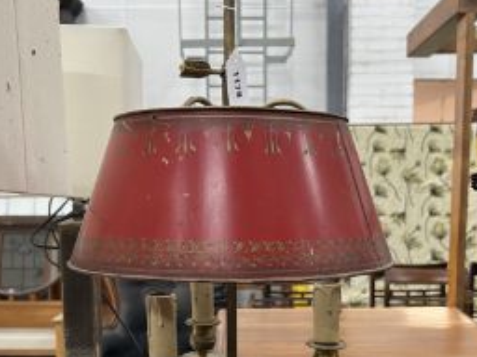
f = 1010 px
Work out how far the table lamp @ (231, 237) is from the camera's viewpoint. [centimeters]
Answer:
roughly 106.9 cm
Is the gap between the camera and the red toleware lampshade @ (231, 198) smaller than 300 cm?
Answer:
yes
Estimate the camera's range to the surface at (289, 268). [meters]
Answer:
roughly 1.076 m
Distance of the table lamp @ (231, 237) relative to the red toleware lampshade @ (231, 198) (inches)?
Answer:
roughly 1.7 in
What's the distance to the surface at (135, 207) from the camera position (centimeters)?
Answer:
roughly 110.3 cm
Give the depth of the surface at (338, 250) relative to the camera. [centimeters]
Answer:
roughly 110.2 cm
